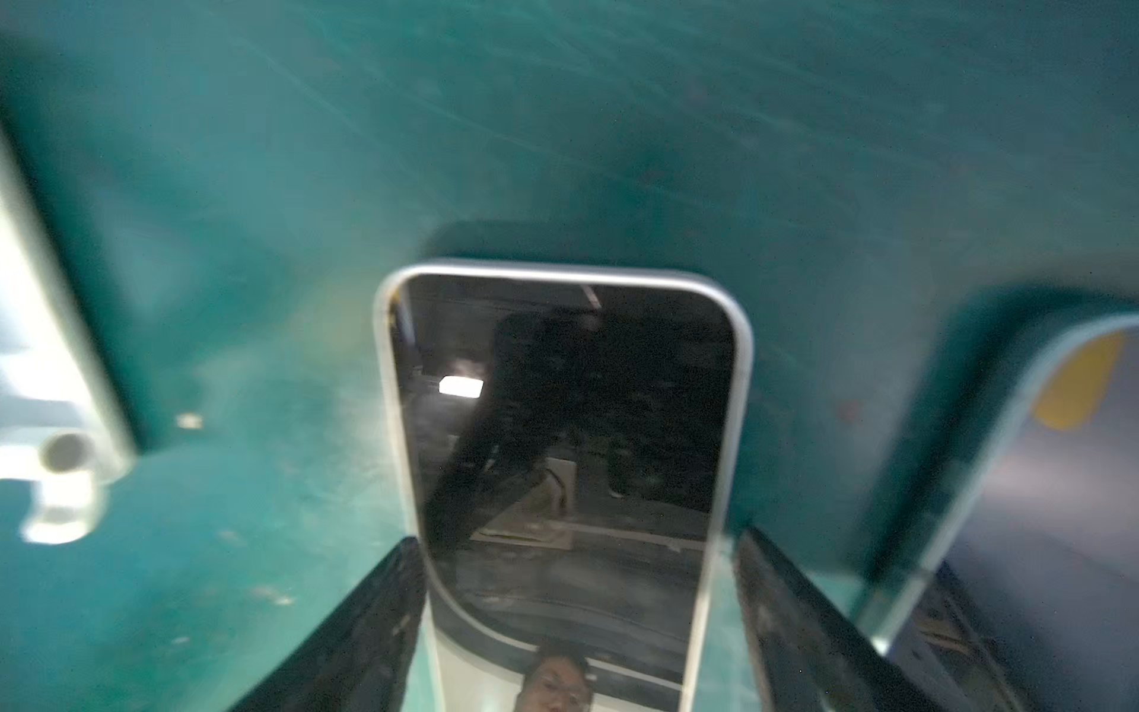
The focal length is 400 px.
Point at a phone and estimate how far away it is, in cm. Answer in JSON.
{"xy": [566, 431], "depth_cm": 8.8}
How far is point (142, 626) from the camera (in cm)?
14.6
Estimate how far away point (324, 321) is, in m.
0.093
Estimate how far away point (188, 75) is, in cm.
8.0
